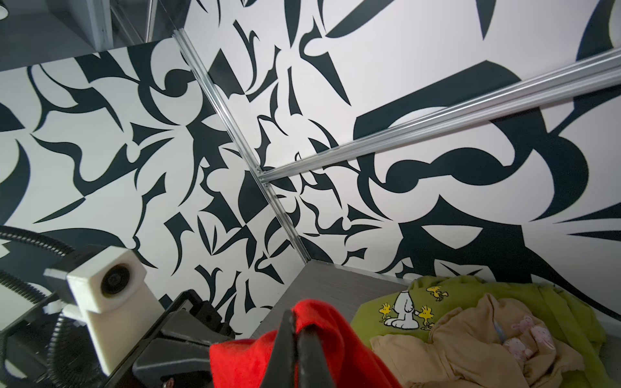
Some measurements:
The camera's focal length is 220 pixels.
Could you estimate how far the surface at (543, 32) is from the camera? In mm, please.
265 mm.
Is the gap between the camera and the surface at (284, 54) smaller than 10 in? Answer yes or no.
No
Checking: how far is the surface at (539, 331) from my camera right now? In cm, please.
Depth: 33.5 cm.
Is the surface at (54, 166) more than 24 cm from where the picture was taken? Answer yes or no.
Yes
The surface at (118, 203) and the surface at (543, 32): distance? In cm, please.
Roughly 90.8 cm in a straight line.
